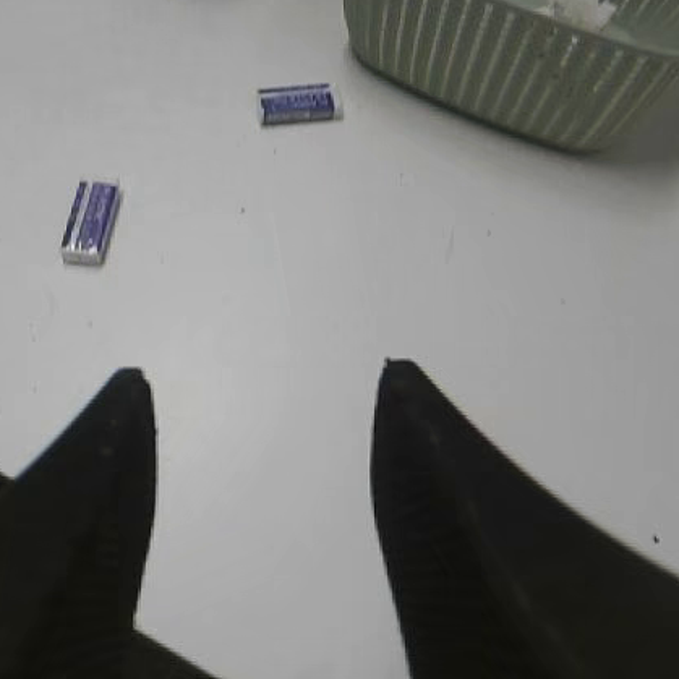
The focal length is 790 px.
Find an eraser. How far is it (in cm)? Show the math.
Pixel: (96, 204)
Edge pixels: (79, 264), (101, 182)
Size in the image = sqrt((101 - 79)**2 + (264 - 182)**2) = 85 px
Physical size ~ 4.5 cm
Distance = focal length * physical size / size in the image = 790 * 4.5 / 85 = 41.8 cm
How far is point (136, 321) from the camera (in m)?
0.381
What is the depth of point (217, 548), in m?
0.327
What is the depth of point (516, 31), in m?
0.396
